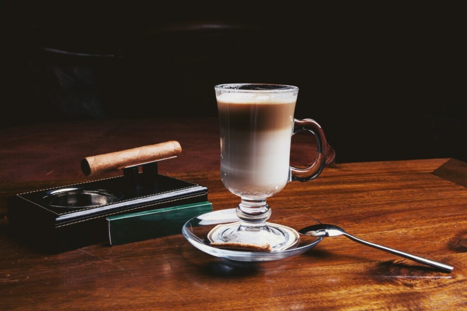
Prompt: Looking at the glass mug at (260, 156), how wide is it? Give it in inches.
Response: 4 in.

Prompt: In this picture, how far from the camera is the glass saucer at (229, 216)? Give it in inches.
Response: 28 in.

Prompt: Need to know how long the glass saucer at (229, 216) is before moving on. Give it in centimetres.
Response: 13 cm.

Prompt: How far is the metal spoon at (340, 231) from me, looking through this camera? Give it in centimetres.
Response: 66 cm.

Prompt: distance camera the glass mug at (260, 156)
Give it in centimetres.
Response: 67 cm.

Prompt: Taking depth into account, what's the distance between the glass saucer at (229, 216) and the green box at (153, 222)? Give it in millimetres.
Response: 81 mm.

